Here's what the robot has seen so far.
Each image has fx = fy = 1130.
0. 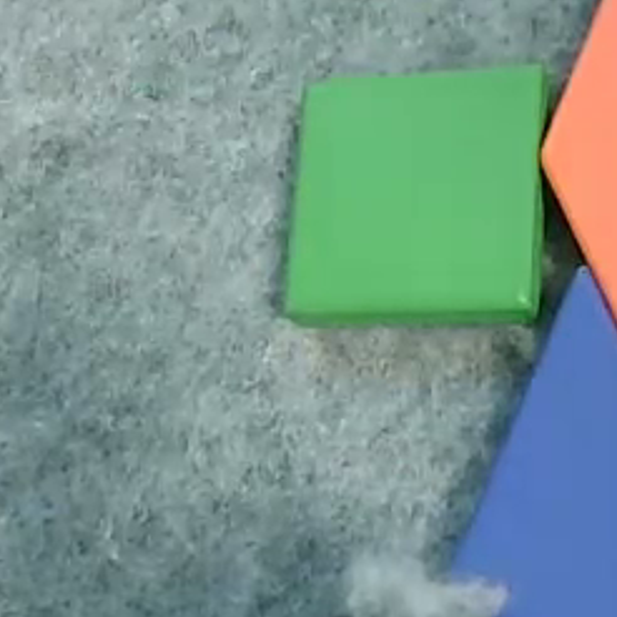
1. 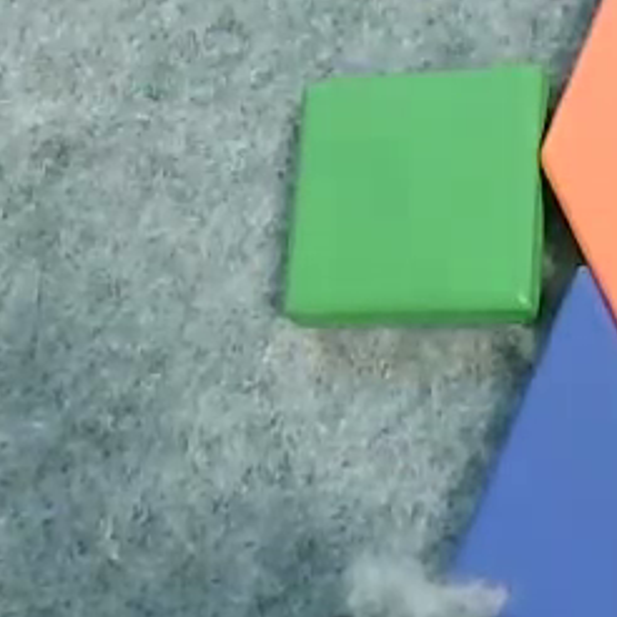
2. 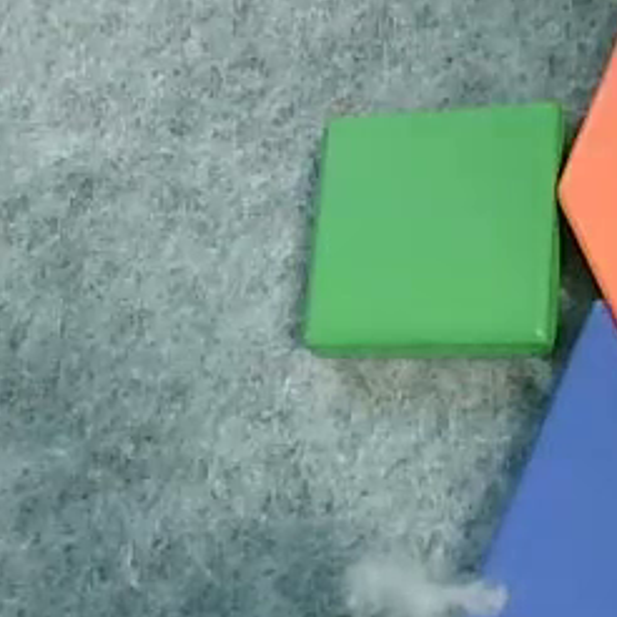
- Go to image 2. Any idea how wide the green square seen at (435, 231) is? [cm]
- roughly 3.8 cm
